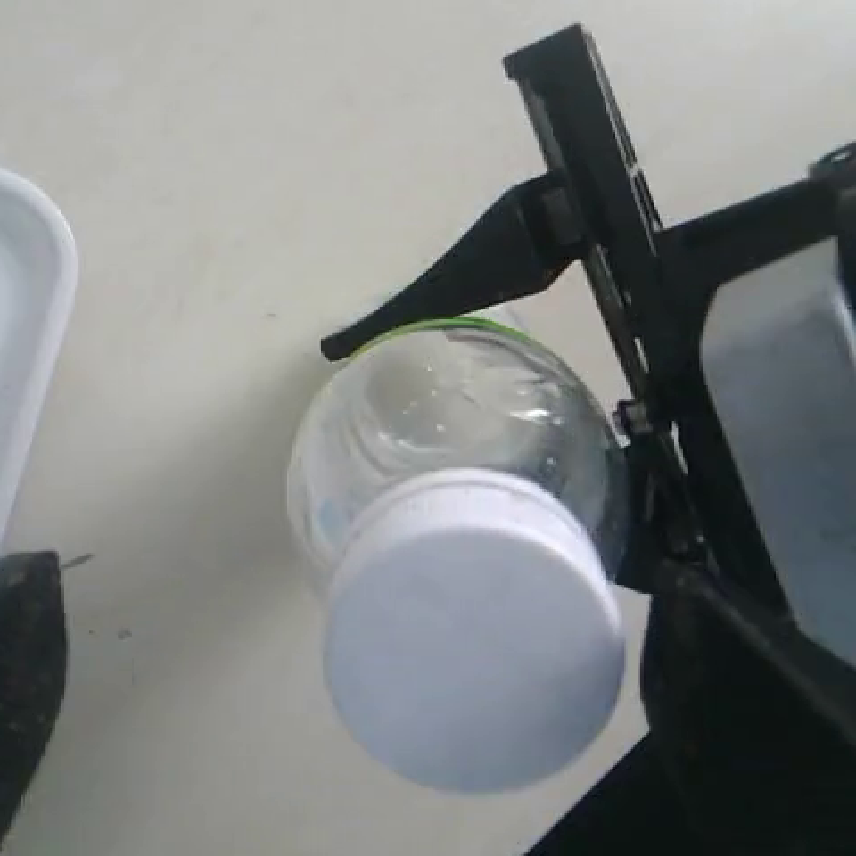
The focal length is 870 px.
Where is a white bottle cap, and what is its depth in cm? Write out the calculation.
Location: (477, 642)
Opposite edges: (474, 469), (474, 790)
Apparent span = 790 − 469 = 321 px
Physical span ≈ 4.6 cm
Distance = focal length × physical span ÷ apparent span = 870 × 4.6 ÷ 321 = 12.5 cm
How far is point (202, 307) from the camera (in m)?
0.324
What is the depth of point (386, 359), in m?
0.194
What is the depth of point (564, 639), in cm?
12.0
